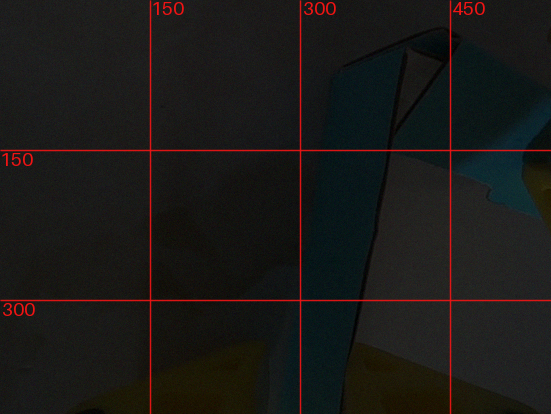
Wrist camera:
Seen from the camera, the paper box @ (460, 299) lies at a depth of 5.4 inches.
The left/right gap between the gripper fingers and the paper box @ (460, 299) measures 1.9 inches to the right.
